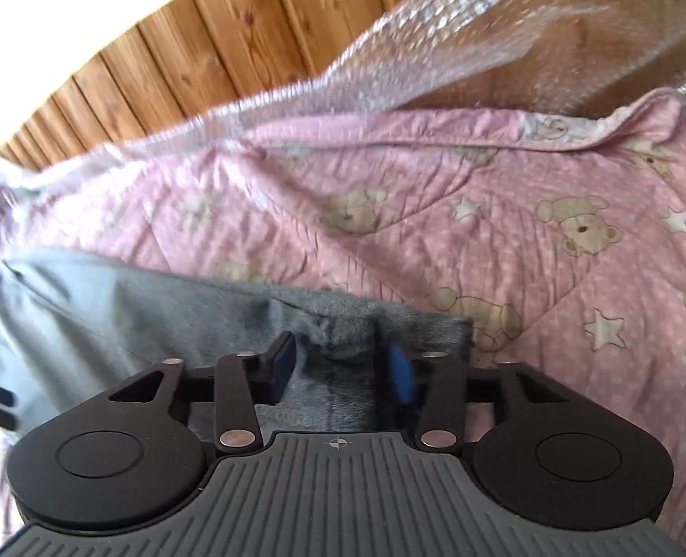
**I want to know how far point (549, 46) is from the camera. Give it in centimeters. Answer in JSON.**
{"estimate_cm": 19.7}

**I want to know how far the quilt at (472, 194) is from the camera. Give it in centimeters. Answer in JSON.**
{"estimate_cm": 23.5}

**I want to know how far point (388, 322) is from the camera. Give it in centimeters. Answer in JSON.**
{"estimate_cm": 15.1}

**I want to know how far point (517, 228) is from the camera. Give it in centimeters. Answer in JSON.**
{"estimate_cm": 20.6}

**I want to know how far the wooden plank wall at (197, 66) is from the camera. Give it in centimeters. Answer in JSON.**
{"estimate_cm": 31.5}

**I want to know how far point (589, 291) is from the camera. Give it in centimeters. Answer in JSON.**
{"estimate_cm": 16.4}

